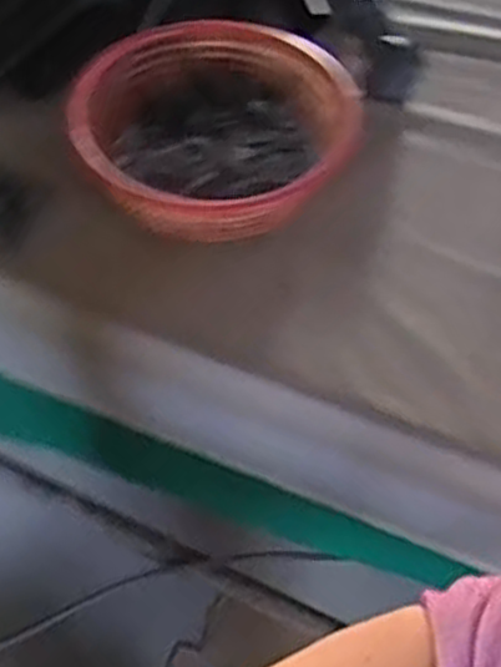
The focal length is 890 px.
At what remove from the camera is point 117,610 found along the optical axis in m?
1.43

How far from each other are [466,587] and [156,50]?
2.440 feet

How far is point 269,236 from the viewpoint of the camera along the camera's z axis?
890mm

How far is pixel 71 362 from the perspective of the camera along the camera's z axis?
946 millimetres

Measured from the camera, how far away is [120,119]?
38.86 inches

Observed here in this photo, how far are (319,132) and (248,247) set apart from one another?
19.6 cm

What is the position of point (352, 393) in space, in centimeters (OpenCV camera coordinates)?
(9.1, 5.2, 84.4)

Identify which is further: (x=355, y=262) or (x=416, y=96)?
(x=416, y=96)

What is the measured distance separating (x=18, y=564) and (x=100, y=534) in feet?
0.50

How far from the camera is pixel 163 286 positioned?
0.86 m

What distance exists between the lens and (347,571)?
124.4 cm

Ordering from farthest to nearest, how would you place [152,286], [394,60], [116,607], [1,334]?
1. [116,607]
2. [394,60]
3. [1,334]
4. [152,286]

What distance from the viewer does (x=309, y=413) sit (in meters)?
0.85

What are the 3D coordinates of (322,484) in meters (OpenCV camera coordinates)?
(0.068, 0.145, 0.921)

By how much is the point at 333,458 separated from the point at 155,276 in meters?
0.24

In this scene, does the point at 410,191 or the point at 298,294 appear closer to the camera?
the point at 298,294

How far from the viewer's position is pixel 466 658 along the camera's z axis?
0.39 metres

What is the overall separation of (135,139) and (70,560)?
2.366 ft

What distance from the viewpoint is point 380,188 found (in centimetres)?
98.8

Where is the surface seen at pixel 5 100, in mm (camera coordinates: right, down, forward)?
(-299, -284, 1042)

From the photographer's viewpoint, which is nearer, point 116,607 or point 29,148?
point 29,148

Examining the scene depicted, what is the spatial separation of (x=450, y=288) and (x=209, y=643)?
2.509ft

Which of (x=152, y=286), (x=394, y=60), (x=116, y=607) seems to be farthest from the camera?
(x=116, y=607)
